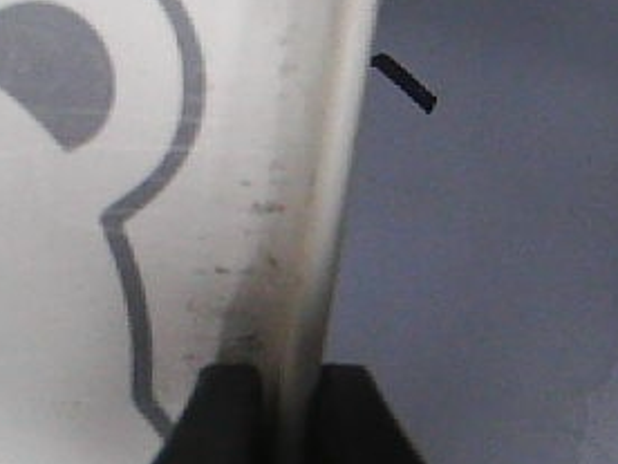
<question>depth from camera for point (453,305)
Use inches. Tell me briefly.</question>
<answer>Relative to the camera, point (453,305) sits at a depth of 41.5 inches.</answer>
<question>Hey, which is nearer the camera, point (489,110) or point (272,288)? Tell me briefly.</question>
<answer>Of point (489,110) and point (272,288), the shallower in depth is point (272,288).</answer>
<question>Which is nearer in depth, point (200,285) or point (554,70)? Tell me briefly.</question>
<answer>For point (200,285) versus point (554,70), closer to the camera is point (200,285).</answer>
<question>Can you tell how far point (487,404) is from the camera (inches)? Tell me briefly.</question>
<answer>From the lens, point (487,404) is about 42.2 inches away.</answer>
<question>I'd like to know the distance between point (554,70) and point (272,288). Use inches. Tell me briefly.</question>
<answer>The actual distance between point (554,70) and point (272,288) is close to 36.9 inches.</answer>
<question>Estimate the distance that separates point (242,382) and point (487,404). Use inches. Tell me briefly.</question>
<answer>In the real scene, point (242,382) and point (487,404) are separated by 38.9 inches, point to point.</answer>
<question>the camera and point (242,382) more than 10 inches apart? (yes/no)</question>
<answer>No.</answer>
